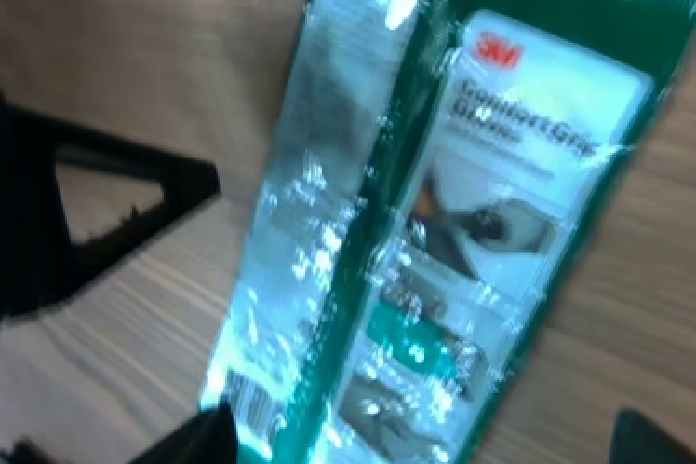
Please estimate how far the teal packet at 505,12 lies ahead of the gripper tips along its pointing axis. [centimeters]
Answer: 14.0
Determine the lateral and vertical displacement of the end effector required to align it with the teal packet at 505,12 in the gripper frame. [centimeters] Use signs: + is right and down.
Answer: (2.7, -4.9)
